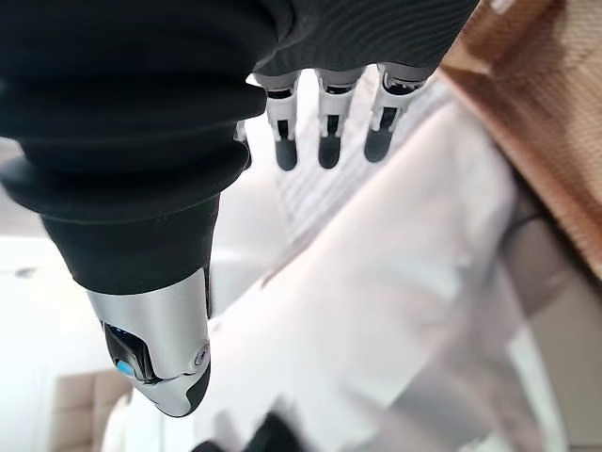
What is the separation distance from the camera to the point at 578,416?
0.27 m

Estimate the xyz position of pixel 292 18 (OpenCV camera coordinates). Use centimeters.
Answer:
(0.1, -4.9, 6.6)

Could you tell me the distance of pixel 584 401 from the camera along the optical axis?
27.4cm

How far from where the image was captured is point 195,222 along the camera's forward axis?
6.8cm

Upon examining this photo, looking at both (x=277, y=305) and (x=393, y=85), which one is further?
(x=277, y=305)

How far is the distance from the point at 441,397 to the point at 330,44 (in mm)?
313

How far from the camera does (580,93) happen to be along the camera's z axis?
0.37 m

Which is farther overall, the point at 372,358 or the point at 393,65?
the point at 372,358

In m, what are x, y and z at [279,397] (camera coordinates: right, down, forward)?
(-0.011, 0.197, 0.370)

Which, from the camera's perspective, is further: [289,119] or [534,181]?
[534,181]

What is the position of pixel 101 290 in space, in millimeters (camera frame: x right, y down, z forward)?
(-46, 12, 73)

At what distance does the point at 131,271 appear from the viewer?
68 mm

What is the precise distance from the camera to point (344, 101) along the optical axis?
0.14 metres

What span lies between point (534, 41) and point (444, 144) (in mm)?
201

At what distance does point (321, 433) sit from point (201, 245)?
0.31m

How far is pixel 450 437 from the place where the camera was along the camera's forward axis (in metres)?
0.27

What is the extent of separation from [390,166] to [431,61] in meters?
0.36

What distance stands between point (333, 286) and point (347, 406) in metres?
0.13

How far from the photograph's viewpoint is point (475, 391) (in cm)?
28.1

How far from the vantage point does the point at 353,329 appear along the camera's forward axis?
32.2 cm

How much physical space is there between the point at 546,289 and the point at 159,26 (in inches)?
16.10

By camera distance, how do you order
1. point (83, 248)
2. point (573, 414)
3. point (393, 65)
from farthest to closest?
point (573, 414) → point (393, 65) → point (83, 248)

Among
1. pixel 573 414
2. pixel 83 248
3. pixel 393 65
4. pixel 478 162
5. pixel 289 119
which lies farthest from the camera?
pixel 478 162
